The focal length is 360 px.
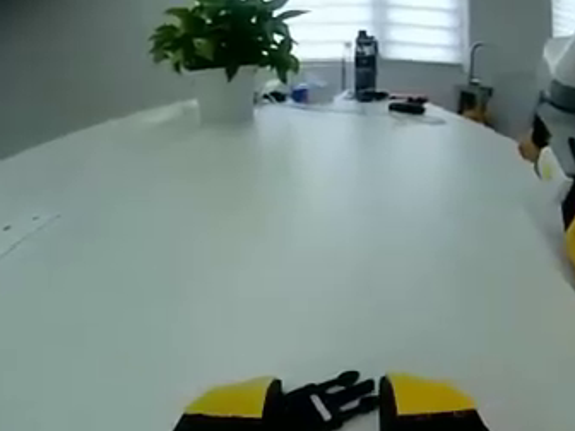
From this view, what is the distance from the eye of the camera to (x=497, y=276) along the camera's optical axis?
180 mm

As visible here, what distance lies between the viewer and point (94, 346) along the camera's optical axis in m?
0.146

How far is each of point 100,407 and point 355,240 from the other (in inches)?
7.08

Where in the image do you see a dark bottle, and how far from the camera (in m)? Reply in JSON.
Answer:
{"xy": [365, 64], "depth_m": 1.125}

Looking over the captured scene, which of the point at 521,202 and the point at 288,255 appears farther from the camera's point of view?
the point at 521,202

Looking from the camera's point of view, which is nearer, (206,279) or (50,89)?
(206,279)

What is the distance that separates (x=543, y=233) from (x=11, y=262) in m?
0.406

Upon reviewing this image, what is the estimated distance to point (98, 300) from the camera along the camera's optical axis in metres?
0.181

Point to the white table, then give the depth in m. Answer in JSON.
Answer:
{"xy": [269, 242], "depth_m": 0.240}

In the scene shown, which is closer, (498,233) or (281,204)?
(498,233)

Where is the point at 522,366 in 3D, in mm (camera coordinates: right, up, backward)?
(95, -63, -117)

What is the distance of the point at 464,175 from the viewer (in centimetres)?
36.1

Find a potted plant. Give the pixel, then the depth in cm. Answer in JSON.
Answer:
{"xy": [226, 45], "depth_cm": 75.3}

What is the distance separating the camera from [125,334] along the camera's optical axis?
15.5 centimetres

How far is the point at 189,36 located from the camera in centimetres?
77.3

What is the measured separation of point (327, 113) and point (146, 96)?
6.071ft

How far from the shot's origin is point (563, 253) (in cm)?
19.3

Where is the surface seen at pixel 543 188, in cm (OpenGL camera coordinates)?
(26.8, 2.8, -31.3)

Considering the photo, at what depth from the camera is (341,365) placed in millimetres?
135

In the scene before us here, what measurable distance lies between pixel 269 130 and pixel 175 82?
1836mm
